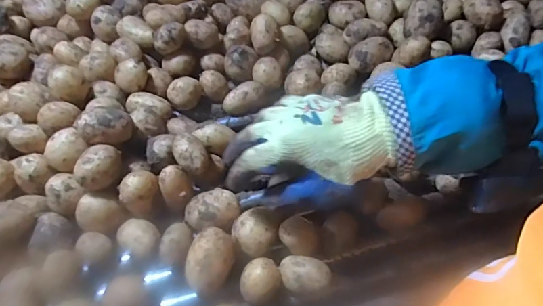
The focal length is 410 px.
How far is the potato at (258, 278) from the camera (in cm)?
39.9
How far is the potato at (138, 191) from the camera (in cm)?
42.8
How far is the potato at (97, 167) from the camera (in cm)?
43.2
